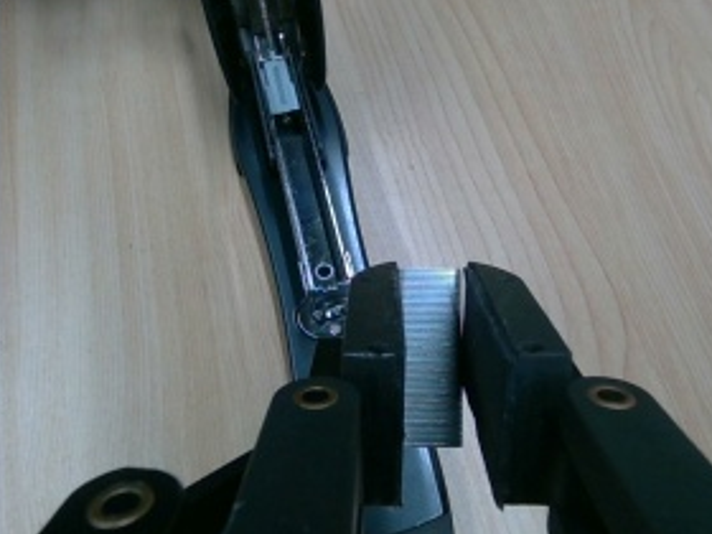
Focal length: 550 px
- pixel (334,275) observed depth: 22.0cm
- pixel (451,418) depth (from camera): 9.9cm
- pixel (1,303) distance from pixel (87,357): 4.7cm
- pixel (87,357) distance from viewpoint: 23.4cm
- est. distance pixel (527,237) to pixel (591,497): 20.7cm
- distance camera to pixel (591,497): 6.0cm
